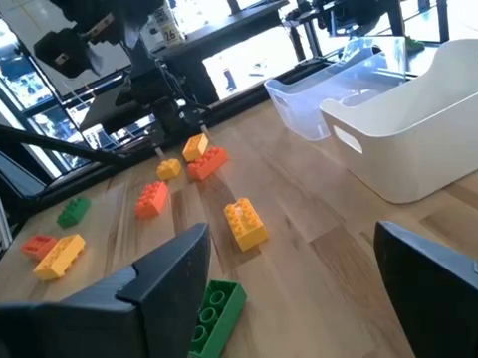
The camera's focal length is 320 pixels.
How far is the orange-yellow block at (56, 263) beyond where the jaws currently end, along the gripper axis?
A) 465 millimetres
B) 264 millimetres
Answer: B)
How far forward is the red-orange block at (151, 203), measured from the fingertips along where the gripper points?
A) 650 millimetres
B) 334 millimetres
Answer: B)
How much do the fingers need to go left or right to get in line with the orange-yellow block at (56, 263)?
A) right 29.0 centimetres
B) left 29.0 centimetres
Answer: B)
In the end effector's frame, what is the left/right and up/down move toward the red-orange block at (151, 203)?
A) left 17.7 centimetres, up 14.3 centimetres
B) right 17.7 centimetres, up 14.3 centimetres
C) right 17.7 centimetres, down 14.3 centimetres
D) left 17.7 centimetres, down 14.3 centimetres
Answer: D)
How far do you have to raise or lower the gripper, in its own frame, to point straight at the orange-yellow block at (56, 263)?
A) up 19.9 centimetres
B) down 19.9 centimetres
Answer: B)
